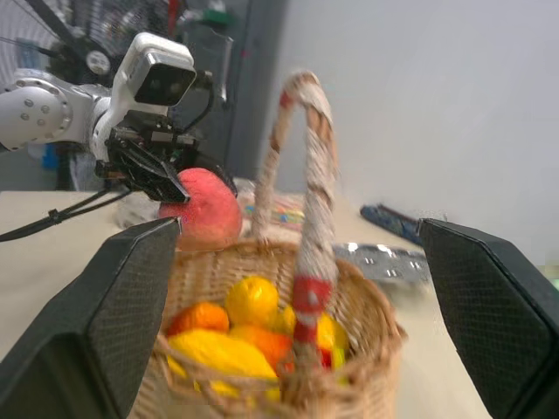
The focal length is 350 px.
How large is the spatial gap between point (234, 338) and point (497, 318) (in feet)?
0.79

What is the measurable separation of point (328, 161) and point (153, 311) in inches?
4.36

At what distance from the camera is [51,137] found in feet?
0.99

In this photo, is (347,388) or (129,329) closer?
(129,329)

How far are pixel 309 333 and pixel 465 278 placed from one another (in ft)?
0.32

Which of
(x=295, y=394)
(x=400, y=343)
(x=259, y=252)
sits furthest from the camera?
(x=259, y=252)

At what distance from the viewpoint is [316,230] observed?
164 millimetres

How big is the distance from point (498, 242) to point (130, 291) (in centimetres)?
7.6

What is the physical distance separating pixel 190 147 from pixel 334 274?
189 millimetres

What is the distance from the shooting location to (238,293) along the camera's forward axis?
314mm

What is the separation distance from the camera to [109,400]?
6.1 centimetres

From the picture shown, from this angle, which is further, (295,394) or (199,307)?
(199,307)

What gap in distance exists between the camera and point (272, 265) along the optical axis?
14.00 inches

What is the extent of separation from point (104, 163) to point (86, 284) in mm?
239

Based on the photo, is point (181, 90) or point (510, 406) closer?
point (510, 406)

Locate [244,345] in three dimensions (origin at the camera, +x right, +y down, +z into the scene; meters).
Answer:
(-0.023, 0.107, 0.267)

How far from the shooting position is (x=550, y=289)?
6.1cm

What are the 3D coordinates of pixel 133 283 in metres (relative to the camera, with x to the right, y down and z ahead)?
(-0.028, 0.015, 0.069)

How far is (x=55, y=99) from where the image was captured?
293 mm

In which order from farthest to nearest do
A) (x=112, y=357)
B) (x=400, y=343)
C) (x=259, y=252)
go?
(x=259, y=252) → (x=400, y=343) → (x=112, y=357)

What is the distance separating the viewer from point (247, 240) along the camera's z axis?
0.34 meters

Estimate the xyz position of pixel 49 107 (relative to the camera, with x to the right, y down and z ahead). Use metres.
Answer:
(-0.193, -0.086, 0.292)

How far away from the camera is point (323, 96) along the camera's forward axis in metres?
0.18
